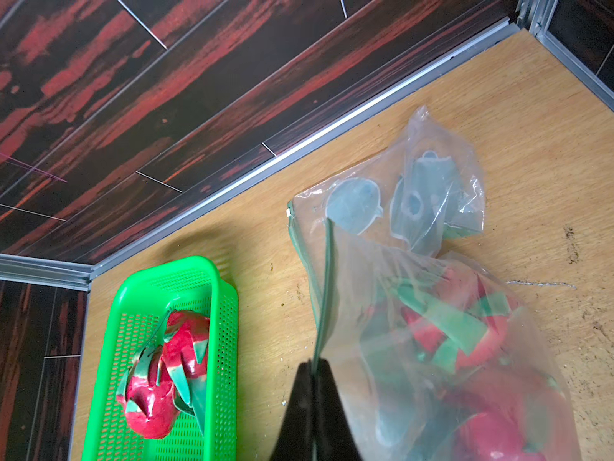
| camera range to the point at x=299, y=287 (cm) | 45 |
| lens-to-point at x=55, y=259 distance (cm) | 69 |
| depth order the point at x=533, y=52 vs the point at x=2, y=400 - farther | point at x=2, y=400 |
| estimated depth of the point at x=33, y=177 (cm) | 45 |
| the point at x=149, y=368 camera distance (cm) | 42 |
| the point at x=350, y=150 range from camera (cm) | 49 |
| the point at x=533, y=52 distance from the point at x=299, y=287 (cm) | 51 |
